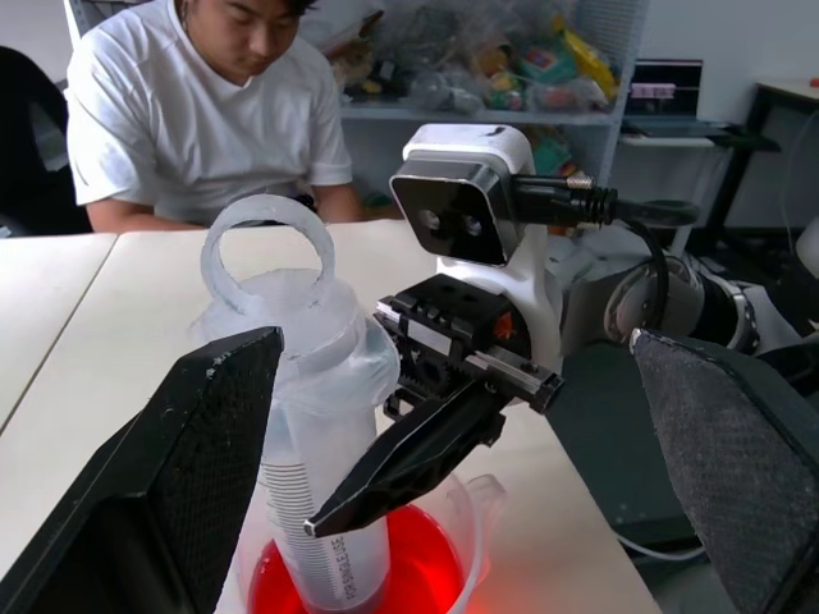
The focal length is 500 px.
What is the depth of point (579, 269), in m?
0.240
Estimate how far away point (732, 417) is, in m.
0.069
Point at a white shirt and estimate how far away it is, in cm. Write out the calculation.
Location: (169, 137)
Opposite edges: (69, 111), (338, 111)
Span in pixels = 338 - 69 = 269 px
Actual span: about 45.1 cm
Distance = focal length * actual span / span in pixels = 500 * 45.1 / 269 = 83.8 cm
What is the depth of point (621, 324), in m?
0.260
